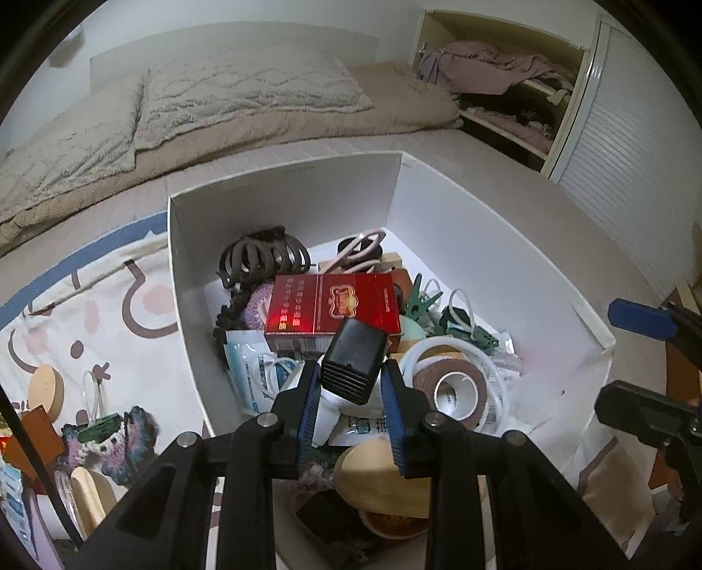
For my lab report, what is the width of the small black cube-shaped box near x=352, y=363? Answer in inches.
0.9 in.
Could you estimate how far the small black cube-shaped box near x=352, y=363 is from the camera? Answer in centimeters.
11.3 cm.
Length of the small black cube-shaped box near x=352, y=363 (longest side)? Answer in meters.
0.035 m.
